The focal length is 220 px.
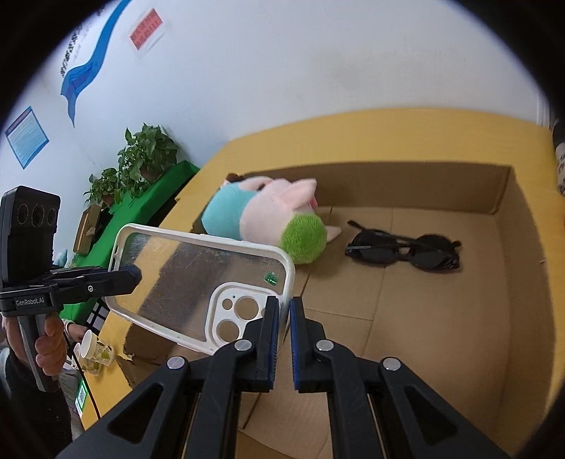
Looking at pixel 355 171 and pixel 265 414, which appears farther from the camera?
pixel 355 171

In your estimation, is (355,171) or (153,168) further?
(153,168)

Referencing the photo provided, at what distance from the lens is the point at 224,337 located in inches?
5.15

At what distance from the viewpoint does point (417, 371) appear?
5.91 inches

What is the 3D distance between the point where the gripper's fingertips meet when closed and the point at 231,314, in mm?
35

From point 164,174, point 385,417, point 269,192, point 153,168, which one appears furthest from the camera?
point 164,174

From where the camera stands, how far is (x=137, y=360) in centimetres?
22.4

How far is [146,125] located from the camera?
92.8 cm

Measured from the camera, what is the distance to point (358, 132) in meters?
0.490

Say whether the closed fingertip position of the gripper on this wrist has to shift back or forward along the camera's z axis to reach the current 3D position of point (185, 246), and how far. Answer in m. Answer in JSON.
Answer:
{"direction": "forward", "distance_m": 0.021}

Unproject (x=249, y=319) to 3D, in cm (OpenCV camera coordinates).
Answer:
(-2.2, 4.7, 13.1)

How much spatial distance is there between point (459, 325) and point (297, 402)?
183 millimetres

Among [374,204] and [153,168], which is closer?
[374,204]

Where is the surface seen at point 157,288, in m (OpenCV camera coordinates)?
(-0.098, 0.035, 0.147)

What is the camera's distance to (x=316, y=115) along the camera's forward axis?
2.204 feet

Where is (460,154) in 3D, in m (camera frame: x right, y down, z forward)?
(0.356, -0.181, 0.303)

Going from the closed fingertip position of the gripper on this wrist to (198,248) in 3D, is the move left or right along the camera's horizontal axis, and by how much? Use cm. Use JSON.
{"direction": "left", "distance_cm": 6.2}

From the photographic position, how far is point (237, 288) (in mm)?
135

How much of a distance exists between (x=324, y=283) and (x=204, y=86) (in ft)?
2.933

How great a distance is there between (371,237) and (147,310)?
0.823 feet

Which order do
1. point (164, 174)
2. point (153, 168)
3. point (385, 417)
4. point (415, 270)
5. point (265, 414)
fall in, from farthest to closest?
1. point (164, 174)
2. point (153, 168)
3. point (415, 270)
4. point (265, 414)
5. point (385, 417)

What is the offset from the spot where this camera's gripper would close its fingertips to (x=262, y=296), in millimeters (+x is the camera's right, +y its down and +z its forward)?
(-14, -4, 1)

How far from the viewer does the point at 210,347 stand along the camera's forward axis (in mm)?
126

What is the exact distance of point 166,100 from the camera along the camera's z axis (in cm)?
76.8

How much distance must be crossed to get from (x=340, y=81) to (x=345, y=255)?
0.610 metres

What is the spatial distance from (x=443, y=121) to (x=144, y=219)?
49.40 inches
